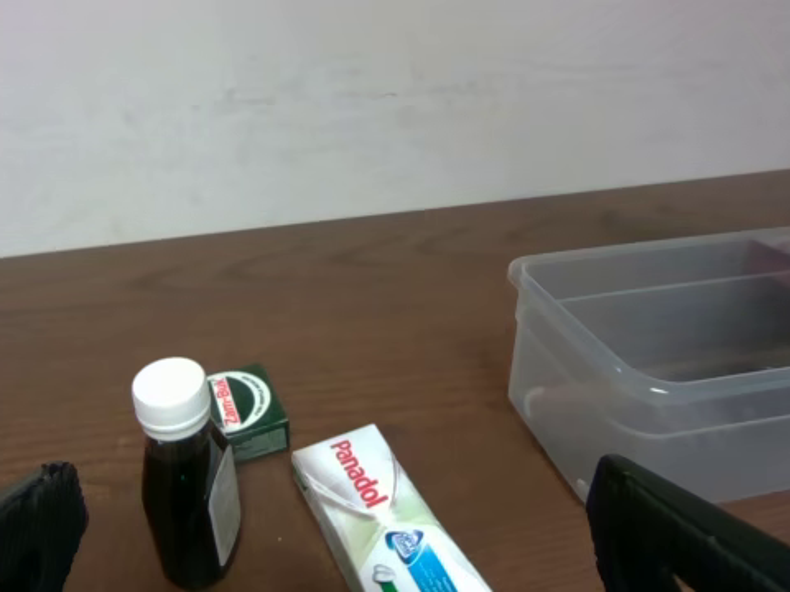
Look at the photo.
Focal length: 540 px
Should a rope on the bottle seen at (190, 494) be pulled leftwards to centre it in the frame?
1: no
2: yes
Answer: 1
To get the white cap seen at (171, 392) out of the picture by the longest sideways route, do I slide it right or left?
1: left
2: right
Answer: 2
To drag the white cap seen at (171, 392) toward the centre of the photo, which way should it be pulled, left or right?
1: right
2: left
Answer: 1
